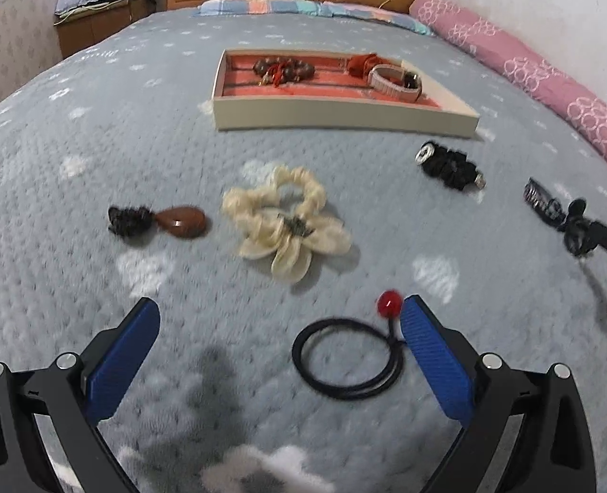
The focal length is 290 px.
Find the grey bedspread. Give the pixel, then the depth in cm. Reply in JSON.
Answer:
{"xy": [41, 257], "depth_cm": 14.5}

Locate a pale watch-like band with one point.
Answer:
(395, 82)

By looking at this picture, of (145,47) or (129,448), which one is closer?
(129,448)

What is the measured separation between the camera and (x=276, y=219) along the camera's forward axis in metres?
0.16

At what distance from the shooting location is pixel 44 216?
0.17 metres

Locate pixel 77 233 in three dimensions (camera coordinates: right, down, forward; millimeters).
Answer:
(-161, -5, 166)

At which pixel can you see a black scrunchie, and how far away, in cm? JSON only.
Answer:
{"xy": [450, 165], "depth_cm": 24.4}

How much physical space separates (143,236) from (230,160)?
0.10 metres

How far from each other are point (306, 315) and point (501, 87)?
90.7 centimetres

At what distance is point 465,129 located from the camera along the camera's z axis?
317 millimetres

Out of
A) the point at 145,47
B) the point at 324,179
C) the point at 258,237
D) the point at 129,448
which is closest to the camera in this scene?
the point at 129,448

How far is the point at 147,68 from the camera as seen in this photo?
41.8cm

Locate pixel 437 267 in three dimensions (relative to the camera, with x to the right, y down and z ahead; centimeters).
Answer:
(9.1, 1.6, 18.5)

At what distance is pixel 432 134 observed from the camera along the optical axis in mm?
316

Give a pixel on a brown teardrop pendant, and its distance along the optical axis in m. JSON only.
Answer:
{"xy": [183, 222], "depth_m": 0.180}

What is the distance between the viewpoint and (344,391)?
12.2 centimetres

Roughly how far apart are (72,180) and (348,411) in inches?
10.78

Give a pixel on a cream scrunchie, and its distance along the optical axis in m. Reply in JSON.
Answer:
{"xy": [290, 224], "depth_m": 0.171}

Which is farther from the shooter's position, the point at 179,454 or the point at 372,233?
the point at 372,233

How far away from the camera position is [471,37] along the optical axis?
93.6 cm

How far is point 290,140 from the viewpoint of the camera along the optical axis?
269 millimetres

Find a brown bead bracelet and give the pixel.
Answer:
(283, 70)

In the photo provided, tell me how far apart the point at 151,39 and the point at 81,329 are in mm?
885
